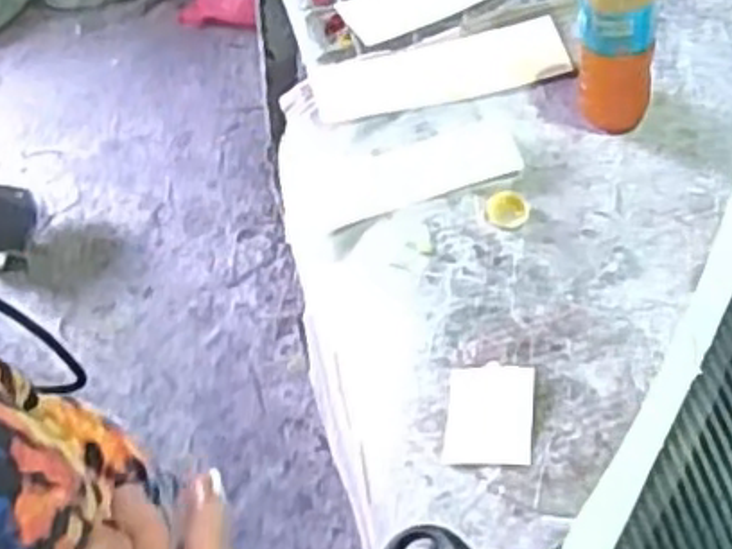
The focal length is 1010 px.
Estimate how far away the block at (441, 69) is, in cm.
91.1
